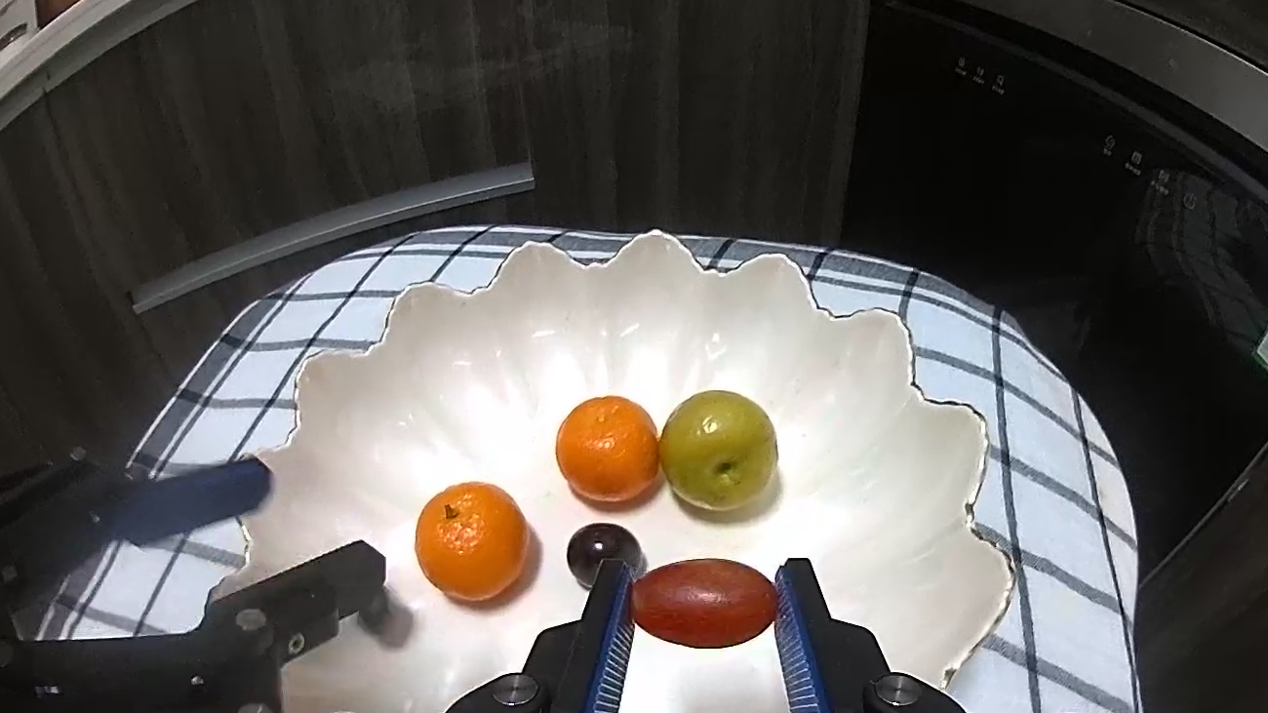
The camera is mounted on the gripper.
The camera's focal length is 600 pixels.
Okay, so there's the oblong red fruit at pixel (x=707, y=603). Is the white scalloped bowl at pixel (x=469, y=382) closer to the camera than that, or farther?
A. closer
B. farther
Answer: B
Would you say the oblong red fruit at pixel (x=707, y=603) is closer to the viewer than the dark grape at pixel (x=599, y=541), or farther from the viewer?
A. closer
B. farther
Answer: A
Direction in the image for moving the white scalloped bowl at pixel (x=469, y=382) to the oblong red fruit at pixel (x=707, y=603)? Pick up or down.
A. down
B. up
Answer: A
Work out the camera-relative left/right, up/down and forward/back move that takes the green fruit at pixel (x=719, y=435) to the spot where the oblong red fruit at pixel (x=707, y=603) is.
A. 0 in left, then 1 in down, then 5 in back
B. 0 in left, then 1 in up, then 5 in back
Answer: A
Does the green fruit at pixel (x=719, y=435) measure less than 1 in in width?
A. Yes
B. No
Answer: B
left or right: which way does the white scalloped bowl at pixel (x=469, y=382) go to reach the oblong red fruit at pixel (x=707, y=603)?
A. right
B. left
Answer: A
